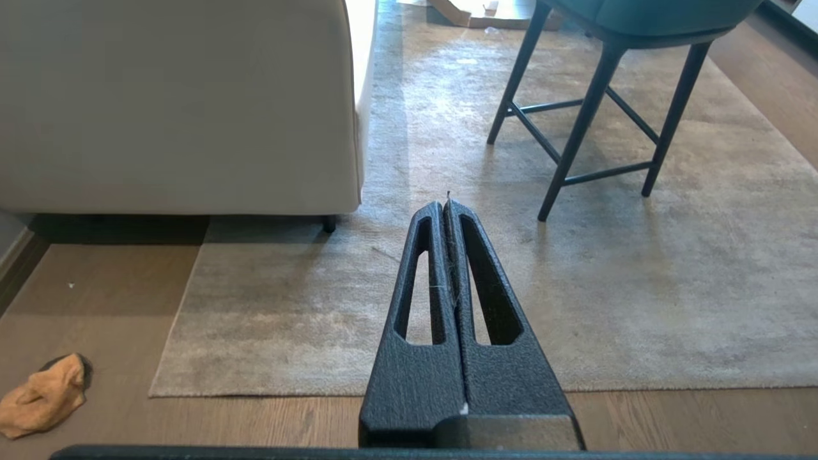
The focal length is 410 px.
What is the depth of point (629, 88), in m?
1.670
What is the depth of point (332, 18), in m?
0.650
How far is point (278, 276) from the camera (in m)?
1.054
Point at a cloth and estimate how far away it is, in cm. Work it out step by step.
Pixel: (42, 397)
Endpoints: (29, 376), (61, 422)
Size in pixels = √((61 - 29)² + (422 - 376)²) = 56 px
Actual size ≈ 11.4 cm
Depth = focal length · actual size / size in pixels = 410 · 11.4 / 56 = 83.5 cm
